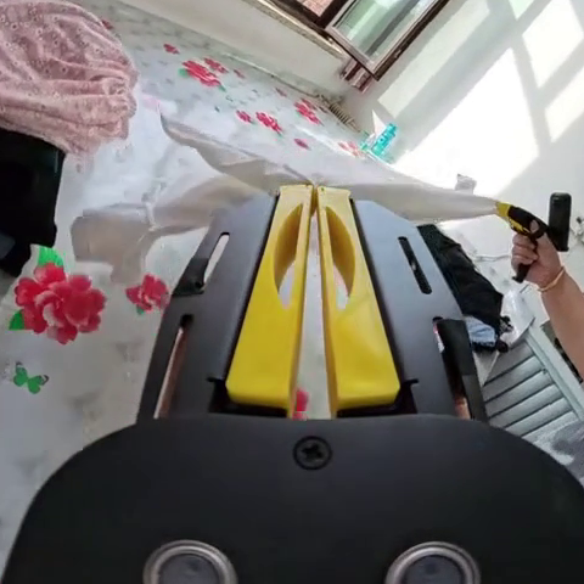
Next, the distance between the spot at (x=447, y=78) and the spot at (x=499, y=252).
Options: 117.7 cm | 227.5 cm
Answer: 117.7 cm
Tell me which of the spot at (x=499, y=252) and the spot at (x=20, y=225) sits nearer to the lens.
Options: the spot at (x=20, y=225) | the spot at (x=499, y=252)
Answer: the spot at (x=20, y=225)
What depth does the camera see the spot at (x=447, y=78) at?
Options: 106.6 cm | 175.3 cm | 64.8 cm | 39.4 cm
Answer: 175.3 cm
